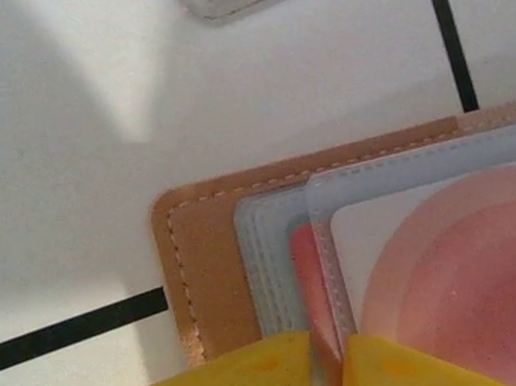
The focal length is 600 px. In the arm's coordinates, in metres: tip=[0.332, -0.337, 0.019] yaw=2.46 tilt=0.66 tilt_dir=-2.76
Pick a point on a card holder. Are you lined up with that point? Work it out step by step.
Card holder: at (207, 263)
Spot straight below the gripper: (327, 363)
Error right in the image: about -0.018 m
Error up in the image: about 0.015 m
Image right, in the arm's axes = (cos(yaw), sin(yaw)) = (cos(2.46), sin(2.46)) = (-0.777, 0.630)
Image up, in the arm's axes = (-sin(yaw), cos(yaw)) = (-0.630, -0.777)
Move = error right * image right + error up * image up = -0.018 * (-0.777, 0.630) + 0.015 * (-0.630, -0.777) = (0.005, -0.023) m
Goal = tip + move = (0.332, -0.337) + (0.005, -0.023) = (0.337, -0.360) m
Length of the move = sqrt(0.005^2 + (-0.023)^2) = 0.024 m
Lined up (within 0.02 m)? 0.024 >= 0.02, so no
